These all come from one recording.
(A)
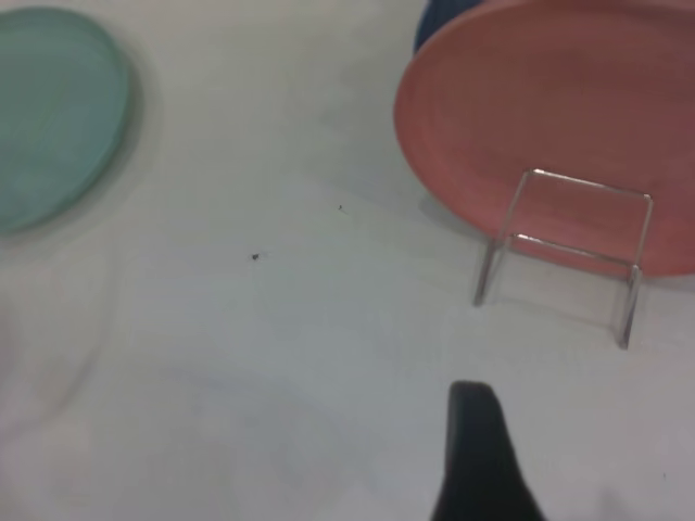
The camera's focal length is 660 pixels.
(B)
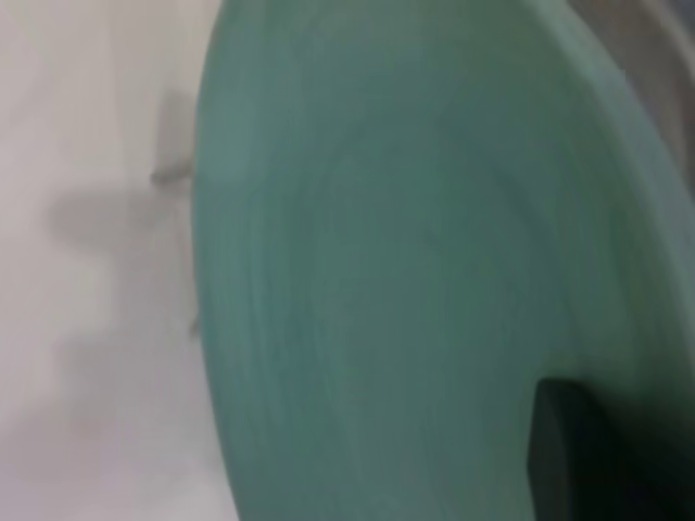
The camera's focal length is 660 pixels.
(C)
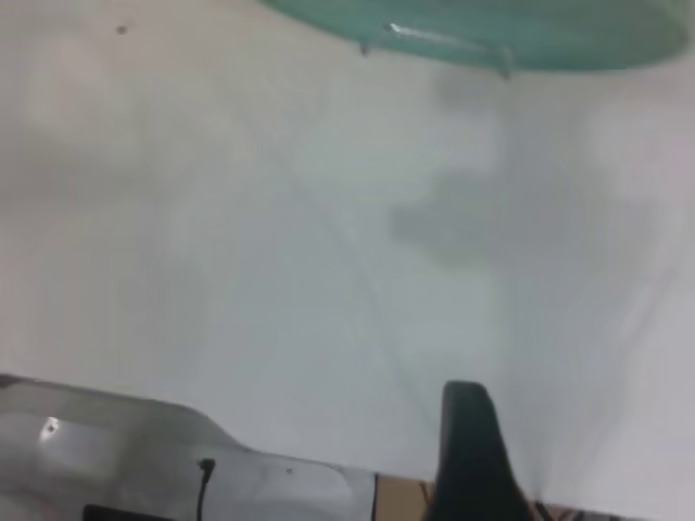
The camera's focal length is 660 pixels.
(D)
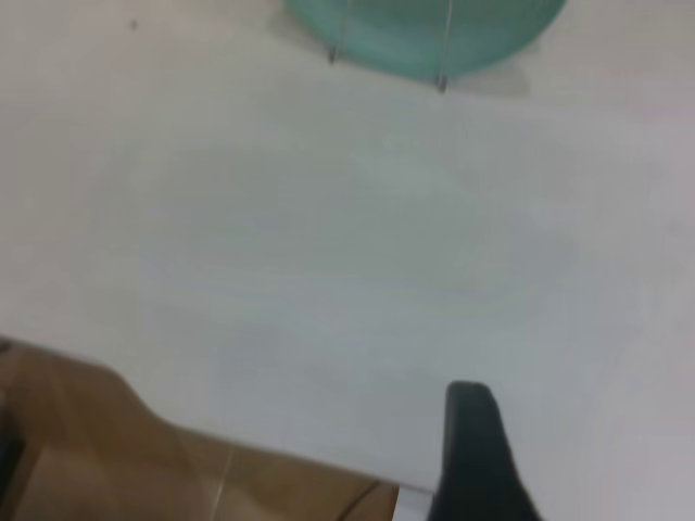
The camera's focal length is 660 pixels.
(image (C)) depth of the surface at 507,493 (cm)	8.8
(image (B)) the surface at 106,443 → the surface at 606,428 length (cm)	32.5
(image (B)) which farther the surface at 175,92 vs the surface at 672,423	surface at 175,92
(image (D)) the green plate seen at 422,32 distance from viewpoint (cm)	49.6
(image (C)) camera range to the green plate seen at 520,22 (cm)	37.8
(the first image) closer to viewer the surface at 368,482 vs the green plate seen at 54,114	surface at 368,482
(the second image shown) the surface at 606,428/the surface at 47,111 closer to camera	surface at 606,428
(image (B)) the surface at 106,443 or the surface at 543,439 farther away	surface at 106,443
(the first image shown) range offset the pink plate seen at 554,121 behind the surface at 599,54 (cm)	5.1
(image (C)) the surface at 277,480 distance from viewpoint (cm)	46.5
